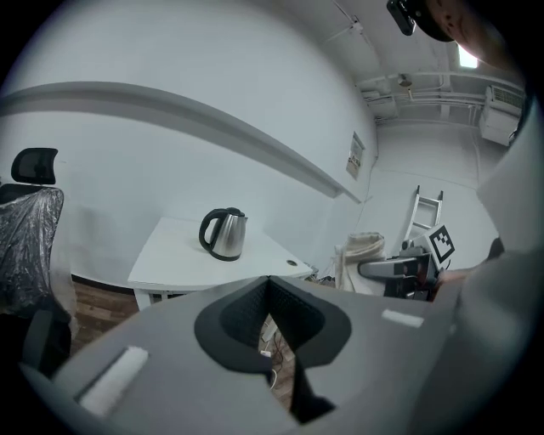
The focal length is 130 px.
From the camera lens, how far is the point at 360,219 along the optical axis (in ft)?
5.874

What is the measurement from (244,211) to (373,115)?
259.2 centimetres

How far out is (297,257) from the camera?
5.006ft

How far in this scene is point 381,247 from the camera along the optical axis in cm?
17.3

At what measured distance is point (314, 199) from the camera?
1.366 m

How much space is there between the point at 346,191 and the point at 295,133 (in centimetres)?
105.0

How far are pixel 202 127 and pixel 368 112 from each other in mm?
2303

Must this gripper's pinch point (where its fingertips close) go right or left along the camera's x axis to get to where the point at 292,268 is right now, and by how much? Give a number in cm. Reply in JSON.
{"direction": "right", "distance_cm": 10.6}

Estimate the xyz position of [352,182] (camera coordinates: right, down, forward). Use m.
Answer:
(1.043, -0.443, 1.451)

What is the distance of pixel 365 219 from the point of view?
1.732 meters

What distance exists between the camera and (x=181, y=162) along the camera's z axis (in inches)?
26.13

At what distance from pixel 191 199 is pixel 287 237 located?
956mm

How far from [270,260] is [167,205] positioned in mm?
731

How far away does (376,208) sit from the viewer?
164.2 centimetres

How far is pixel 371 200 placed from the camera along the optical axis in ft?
5.608

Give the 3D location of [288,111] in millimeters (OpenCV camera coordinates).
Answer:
(128, -756, 765)

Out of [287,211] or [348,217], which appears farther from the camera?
[348,217]

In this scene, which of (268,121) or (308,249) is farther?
(308,249)

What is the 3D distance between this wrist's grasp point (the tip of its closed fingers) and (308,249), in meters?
1.608

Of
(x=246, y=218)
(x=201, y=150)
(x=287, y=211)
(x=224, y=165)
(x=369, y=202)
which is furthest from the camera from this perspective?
(x=369, y=202)

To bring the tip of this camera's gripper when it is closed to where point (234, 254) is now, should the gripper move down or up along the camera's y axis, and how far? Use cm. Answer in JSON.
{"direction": "down", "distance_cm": 11.0}

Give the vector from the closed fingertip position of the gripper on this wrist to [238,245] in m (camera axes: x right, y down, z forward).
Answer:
(-0.147, 0.069, 0.426)

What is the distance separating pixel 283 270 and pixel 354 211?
5.750 feet

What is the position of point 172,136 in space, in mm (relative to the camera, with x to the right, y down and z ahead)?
(-587, -485, 585)

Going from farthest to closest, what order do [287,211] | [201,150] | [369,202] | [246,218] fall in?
[369,202] > [287,211] > [201,150] > [246,218]

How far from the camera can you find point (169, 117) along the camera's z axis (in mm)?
532
